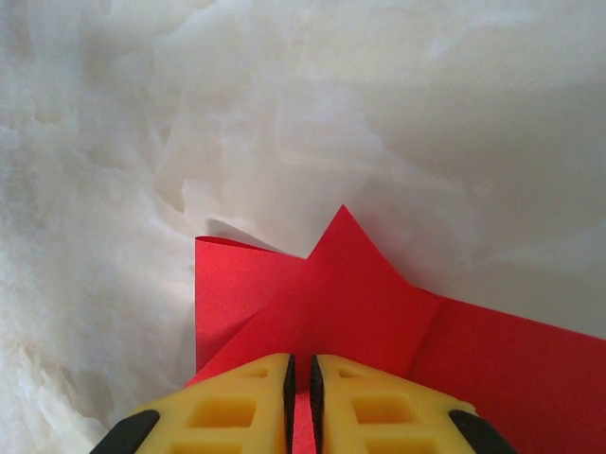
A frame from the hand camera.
<question>Checking: how far is the paper at (350, 293) from my camera right now, in cm? No need to be exact.</question>
<answer>~8cm</answer>
<question>Point (389, 339) is how far from the camera, in cm? No need to be exact.</question>
<answer>~8cm</answer>
<question>What's the depth of point (534, 344) in this frame, in cm? No need to be exact.</question>
<answer>~7cm</answer>
<question>How far is point (372, 117) from where the picture was taken, in cm? No need to be exact.</question>
<answer>~8cm</answer>
<question>Let me know the depth of point (158, 168). Give it in cm. No need to be exact.</question>
<answer>~11cm</answer>
